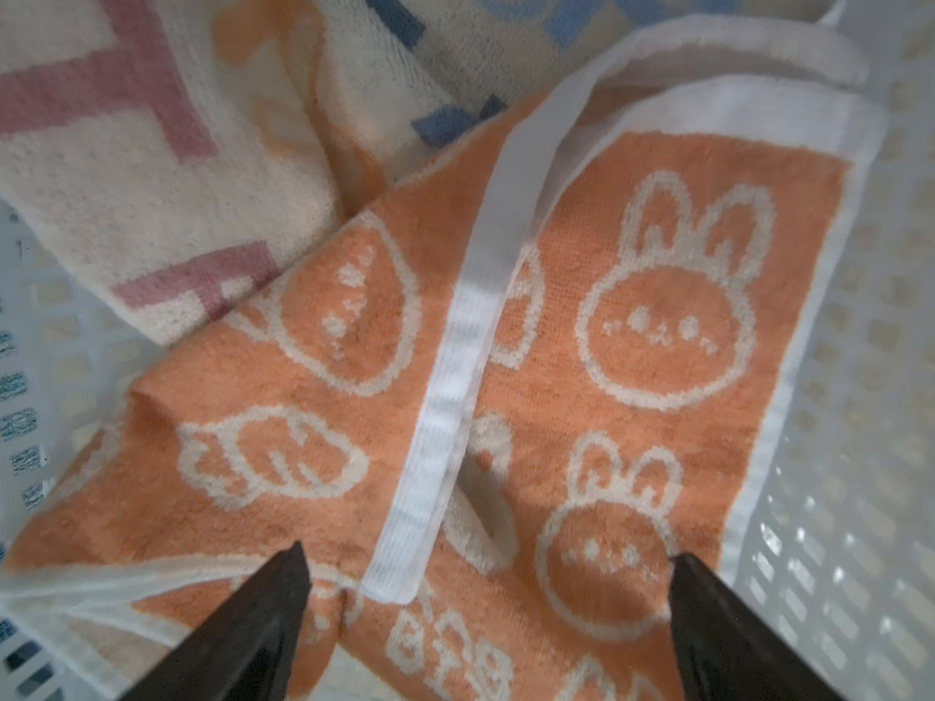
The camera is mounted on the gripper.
1. Which direction and how far sideways to align the fingertips with the lettered towel near (537, 337), in cm? Count right as positive.
+1.7
2. What distance along the pointing axis separates the jaws from the lettered towel near (537, 337), in cm?
6.2
3. how far is the hand from the white basket near (934, 568) at the finger tips
Give it in cm.
9.5
